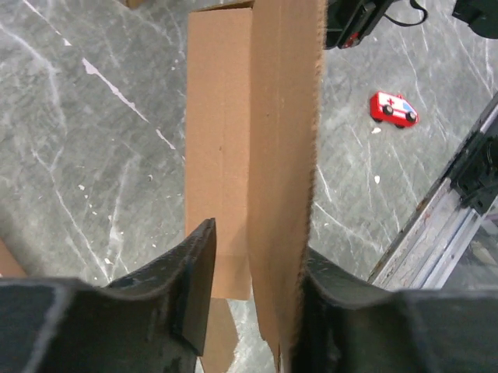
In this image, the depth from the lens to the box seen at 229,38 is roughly 21.3cm.
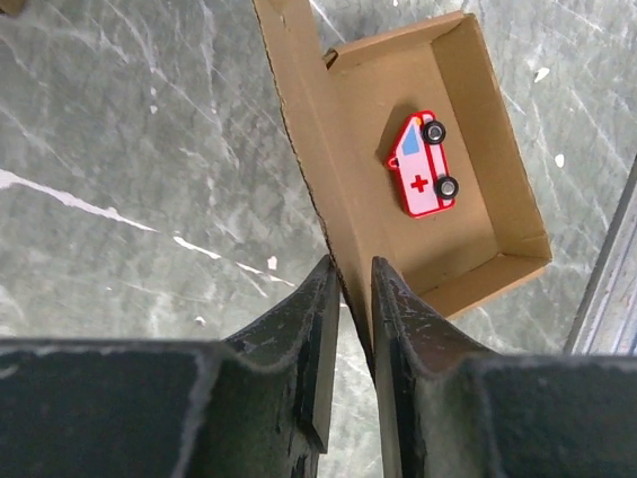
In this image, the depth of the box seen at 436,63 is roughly 32.0cm.
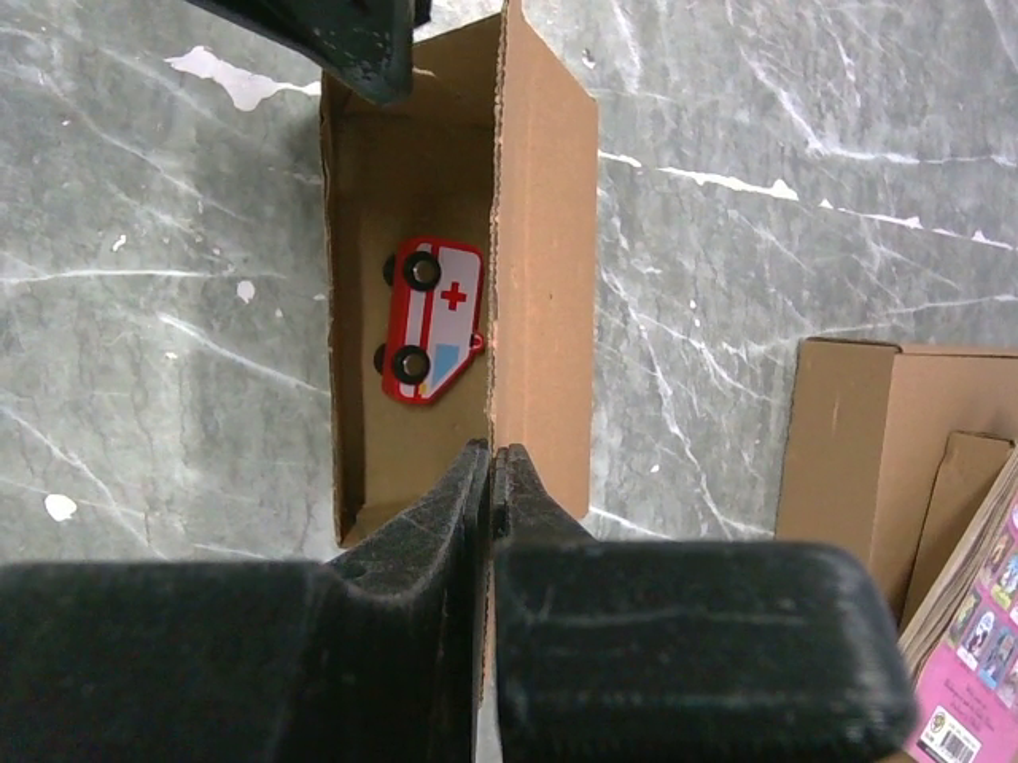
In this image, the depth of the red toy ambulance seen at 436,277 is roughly 26.5cm.
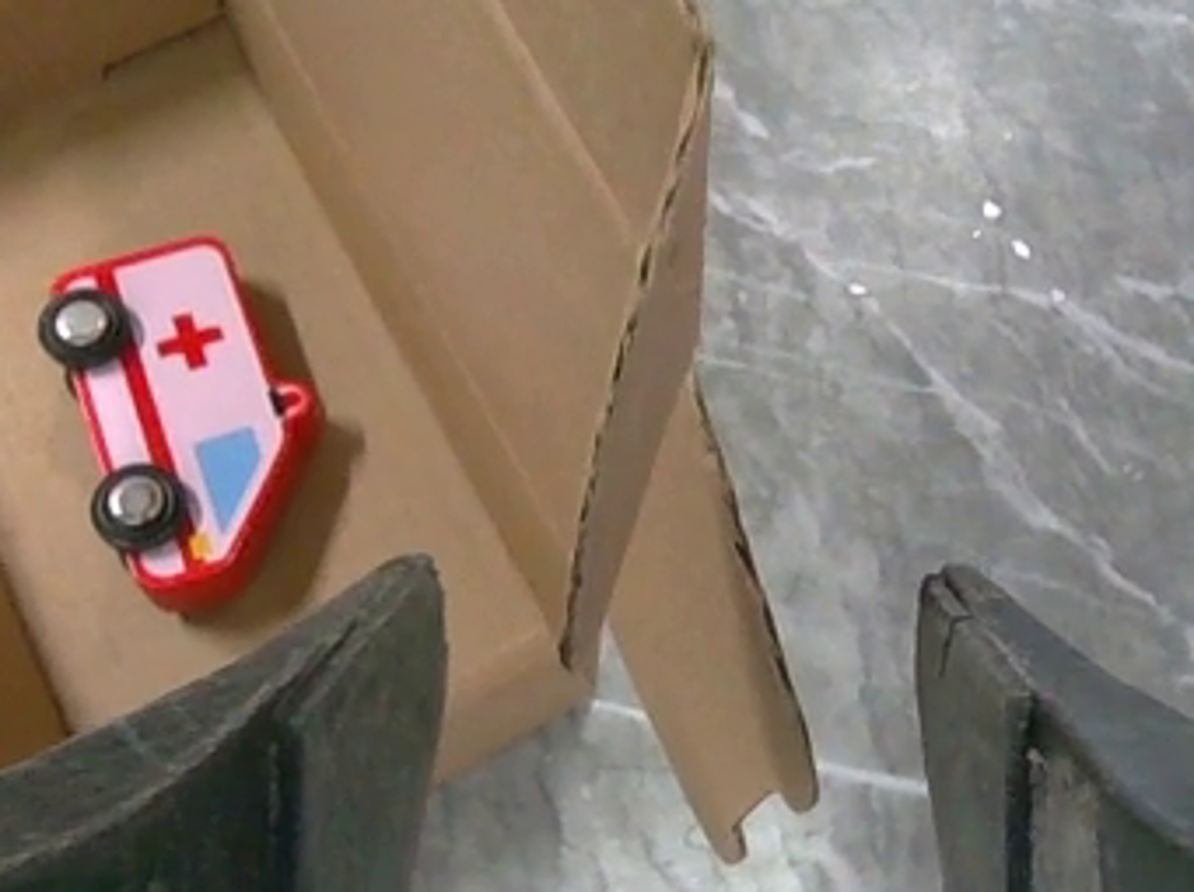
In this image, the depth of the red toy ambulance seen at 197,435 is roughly 25.8cm.
